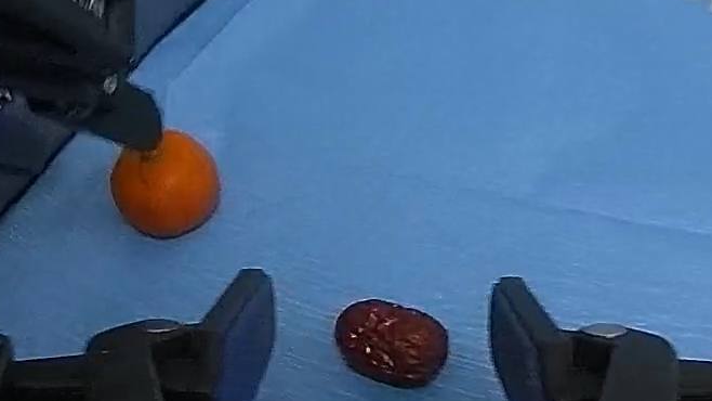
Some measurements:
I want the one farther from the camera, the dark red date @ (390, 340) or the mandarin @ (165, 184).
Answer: The mandarin.
